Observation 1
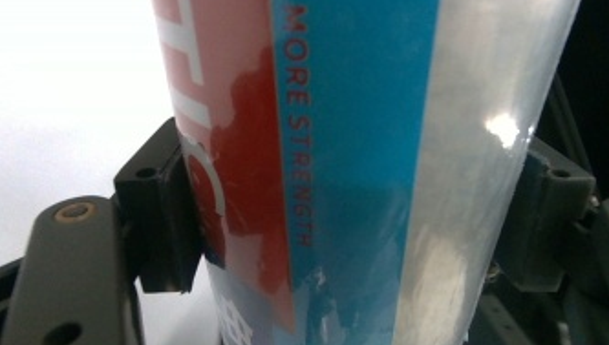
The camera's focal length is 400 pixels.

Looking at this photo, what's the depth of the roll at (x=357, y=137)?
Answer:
5.8 cm
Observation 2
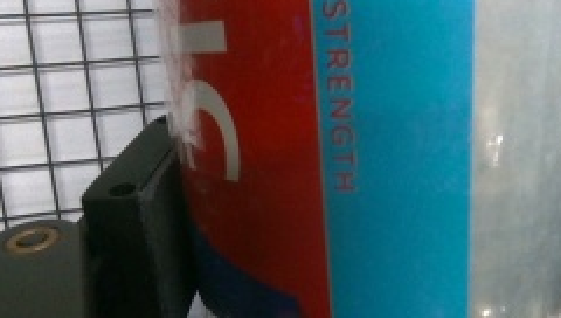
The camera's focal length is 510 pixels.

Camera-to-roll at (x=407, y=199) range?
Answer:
6.1 cm
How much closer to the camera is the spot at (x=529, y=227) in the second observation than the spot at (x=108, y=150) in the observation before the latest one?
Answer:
18.0 cm
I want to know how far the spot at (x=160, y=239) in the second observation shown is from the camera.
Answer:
8.2 cm
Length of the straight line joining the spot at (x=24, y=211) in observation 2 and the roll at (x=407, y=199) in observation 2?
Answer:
11.0 cm
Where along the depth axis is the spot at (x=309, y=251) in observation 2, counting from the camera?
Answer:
6.6 cm
